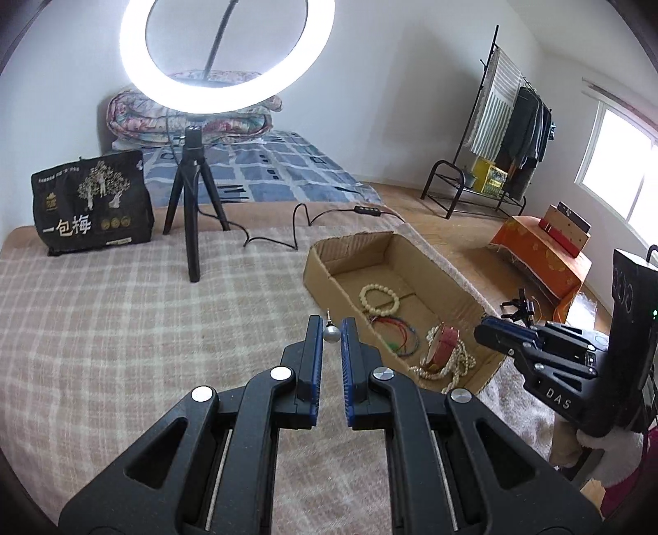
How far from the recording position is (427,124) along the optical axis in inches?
68.36

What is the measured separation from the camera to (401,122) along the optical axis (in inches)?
65.67

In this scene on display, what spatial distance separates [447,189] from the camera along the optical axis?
2.194 m

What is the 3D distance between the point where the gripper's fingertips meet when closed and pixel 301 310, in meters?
0.187

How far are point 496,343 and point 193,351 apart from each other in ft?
0.922

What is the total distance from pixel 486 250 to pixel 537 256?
37.7 cm

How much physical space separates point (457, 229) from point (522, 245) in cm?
49.2

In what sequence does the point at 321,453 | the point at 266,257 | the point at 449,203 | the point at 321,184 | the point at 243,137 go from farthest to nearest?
the point at 449,203, the point at 243,137, the point at 321,184, the point at 266,257, the point at 321,453

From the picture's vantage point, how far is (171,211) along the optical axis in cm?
34.6

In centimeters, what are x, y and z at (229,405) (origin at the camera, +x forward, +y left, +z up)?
(6.7, 3.2, -4.7)

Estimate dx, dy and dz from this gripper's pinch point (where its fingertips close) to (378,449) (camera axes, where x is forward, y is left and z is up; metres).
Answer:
(0.056, -0.047, -0.144)

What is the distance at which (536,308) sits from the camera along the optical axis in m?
1.075

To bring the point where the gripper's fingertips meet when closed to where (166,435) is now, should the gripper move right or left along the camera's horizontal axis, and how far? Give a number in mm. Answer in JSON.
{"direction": "left", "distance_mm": 46}

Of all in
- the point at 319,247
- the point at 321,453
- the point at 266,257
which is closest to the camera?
the point at 321,453

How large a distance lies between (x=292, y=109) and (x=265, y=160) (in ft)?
2.594

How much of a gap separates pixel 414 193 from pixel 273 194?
170.1 cm

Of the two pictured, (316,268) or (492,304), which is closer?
(316,268)

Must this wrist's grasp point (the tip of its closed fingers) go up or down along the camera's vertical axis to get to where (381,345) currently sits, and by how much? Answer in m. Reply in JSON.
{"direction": "down", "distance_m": 0.045}

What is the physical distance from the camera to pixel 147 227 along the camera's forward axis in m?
0.322

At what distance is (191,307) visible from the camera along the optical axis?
0.882 feet

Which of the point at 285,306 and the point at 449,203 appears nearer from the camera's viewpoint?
the point at 285,306

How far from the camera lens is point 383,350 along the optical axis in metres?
0.222

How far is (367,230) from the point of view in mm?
521

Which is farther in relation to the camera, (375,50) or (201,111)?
(375,50)

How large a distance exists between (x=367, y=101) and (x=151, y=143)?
136.4cm

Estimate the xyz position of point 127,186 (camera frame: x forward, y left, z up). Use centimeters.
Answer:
(27.5, 30.1, 10.9)

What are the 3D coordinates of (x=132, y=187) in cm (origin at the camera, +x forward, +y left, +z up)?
(28.0, 29.3, 10.7)
